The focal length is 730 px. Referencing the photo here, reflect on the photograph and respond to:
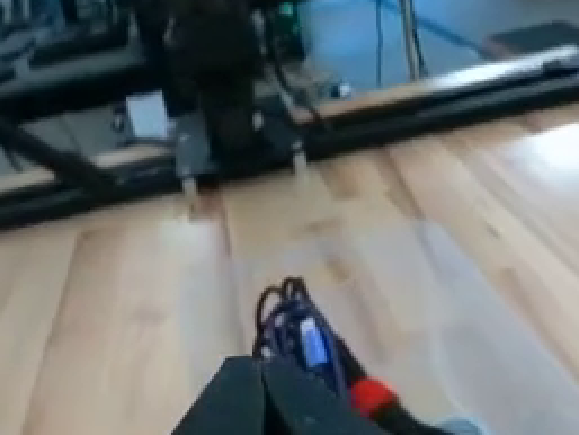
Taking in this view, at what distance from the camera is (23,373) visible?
468 mm

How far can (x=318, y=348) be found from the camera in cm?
33.0

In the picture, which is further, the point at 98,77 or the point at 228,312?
the point at 98,77

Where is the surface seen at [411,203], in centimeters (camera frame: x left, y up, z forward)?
(-9.4, 1.0, 60.3)

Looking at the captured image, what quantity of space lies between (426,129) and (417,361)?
362 mm

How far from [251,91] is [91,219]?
0.196 meters

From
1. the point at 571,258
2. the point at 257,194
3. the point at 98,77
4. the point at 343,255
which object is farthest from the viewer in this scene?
the point at 98,77

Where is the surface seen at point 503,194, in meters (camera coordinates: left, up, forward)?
(-0.161, 0.016, 0.587)

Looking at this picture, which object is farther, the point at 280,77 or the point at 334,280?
the point at 280,77

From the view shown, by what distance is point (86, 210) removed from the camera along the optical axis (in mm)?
713

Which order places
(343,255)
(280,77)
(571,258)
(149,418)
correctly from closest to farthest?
(149,418), (571,258), (343,255), (280,77)

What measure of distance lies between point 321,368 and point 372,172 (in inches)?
14.52

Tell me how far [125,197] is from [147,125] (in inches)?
14.84

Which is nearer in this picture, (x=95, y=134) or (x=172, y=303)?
(x=172, y=303)

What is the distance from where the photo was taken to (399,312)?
0.464 meters

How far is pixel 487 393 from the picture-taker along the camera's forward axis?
386 mm

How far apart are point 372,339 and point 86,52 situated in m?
0.833

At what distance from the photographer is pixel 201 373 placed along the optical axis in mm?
437

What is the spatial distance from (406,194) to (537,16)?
413.9 centimetres

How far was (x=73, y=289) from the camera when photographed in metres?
0.566

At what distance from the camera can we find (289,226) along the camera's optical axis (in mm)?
602

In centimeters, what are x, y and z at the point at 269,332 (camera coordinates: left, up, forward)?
(1.1, -5.9, 37.3)

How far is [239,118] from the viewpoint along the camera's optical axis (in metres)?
0.695
